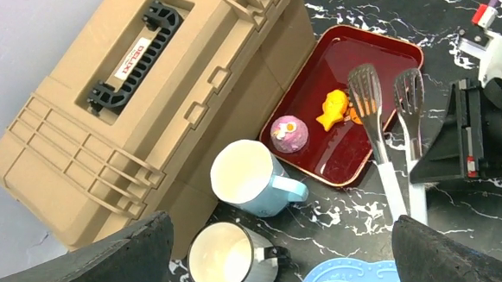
Prompt: In the picture, is moving to the tan toolbox near (168, 82) from the centre a move towards or away from the left edge?
Response: Towards

Prompt: If the gripper moves left in the camera's view, relative to the white mug near (233, 259) is it heading away from it or toward it?
Response: Toward it

Prompt: Quick one, camera's view: which side of the white mug near (233, 259) is farther from the gripper, right or left?
Response: Left

